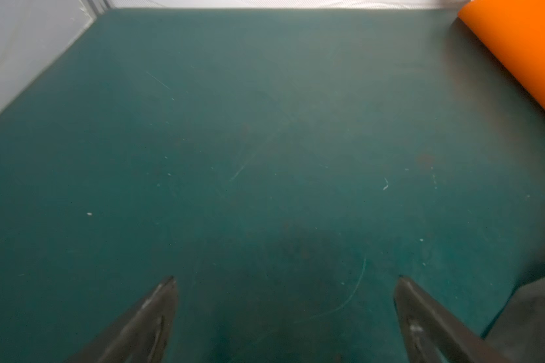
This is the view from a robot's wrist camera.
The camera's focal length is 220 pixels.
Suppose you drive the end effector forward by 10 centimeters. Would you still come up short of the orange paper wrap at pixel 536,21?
Yes
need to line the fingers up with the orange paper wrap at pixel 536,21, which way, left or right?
Right
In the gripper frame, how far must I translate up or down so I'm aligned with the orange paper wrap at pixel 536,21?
Up by 11.2 centimeters
